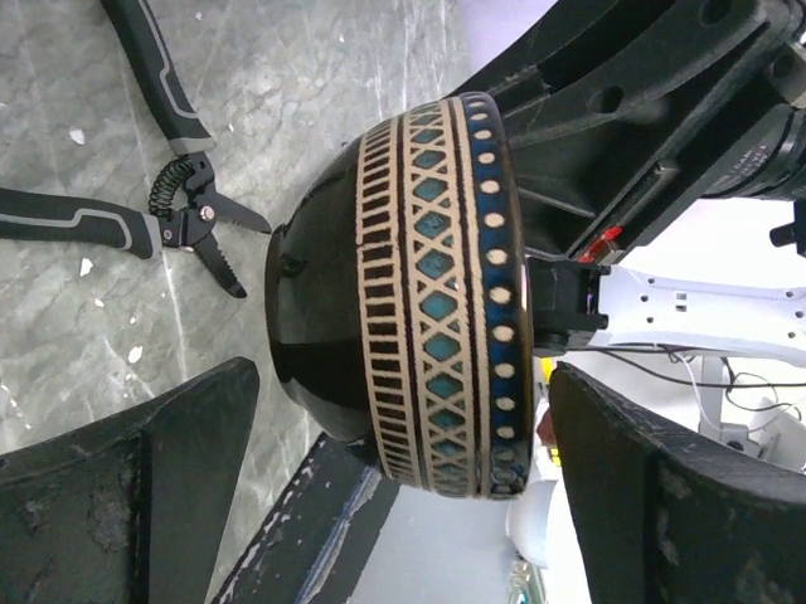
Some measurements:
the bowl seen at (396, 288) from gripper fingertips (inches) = 2
